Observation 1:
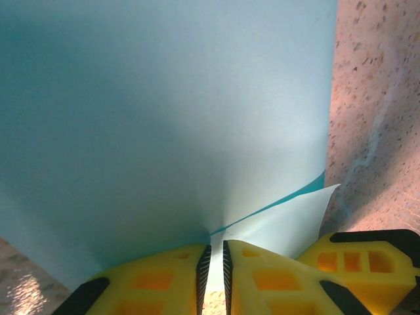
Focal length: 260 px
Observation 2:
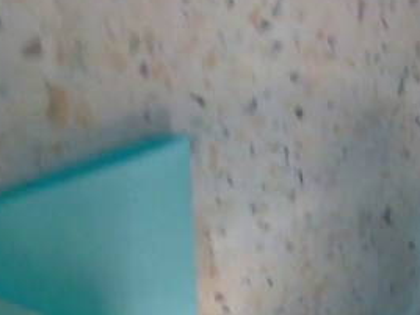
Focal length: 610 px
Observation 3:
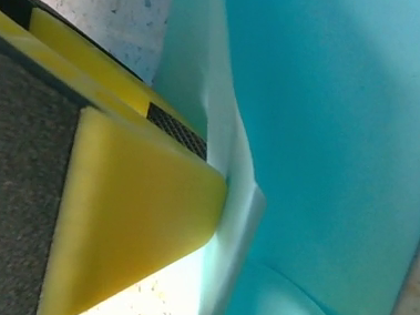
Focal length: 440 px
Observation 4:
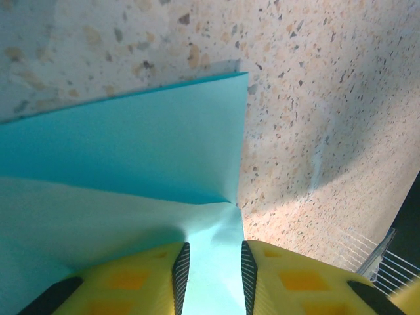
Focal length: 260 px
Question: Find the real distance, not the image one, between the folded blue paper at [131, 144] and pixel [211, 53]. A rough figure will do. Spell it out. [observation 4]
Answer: Three centimetres

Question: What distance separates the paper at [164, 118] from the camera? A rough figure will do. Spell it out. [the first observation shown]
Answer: Six centimetres

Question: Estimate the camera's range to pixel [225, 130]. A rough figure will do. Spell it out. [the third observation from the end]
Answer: Eleven centimetres

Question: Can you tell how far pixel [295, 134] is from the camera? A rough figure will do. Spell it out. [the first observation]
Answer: Nine centimetres

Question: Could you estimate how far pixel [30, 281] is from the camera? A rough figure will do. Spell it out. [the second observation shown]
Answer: Eight centimetres

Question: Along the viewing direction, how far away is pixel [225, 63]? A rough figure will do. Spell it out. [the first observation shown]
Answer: Six centimetres

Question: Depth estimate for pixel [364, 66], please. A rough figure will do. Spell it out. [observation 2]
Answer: Thirteen centimetres

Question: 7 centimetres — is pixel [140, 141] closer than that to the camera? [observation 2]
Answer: No

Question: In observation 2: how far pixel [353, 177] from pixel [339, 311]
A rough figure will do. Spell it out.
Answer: Three centimetres

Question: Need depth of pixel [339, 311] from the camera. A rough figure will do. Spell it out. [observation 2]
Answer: Fifteen centimetres

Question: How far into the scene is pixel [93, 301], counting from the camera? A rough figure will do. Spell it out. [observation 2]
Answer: Nine centimetres

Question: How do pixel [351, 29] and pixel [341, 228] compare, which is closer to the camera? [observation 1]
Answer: Pixel [351, 29]

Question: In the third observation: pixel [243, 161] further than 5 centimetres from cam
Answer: Yes

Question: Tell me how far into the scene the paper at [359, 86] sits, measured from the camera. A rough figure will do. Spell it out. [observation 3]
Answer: Nine centimetres

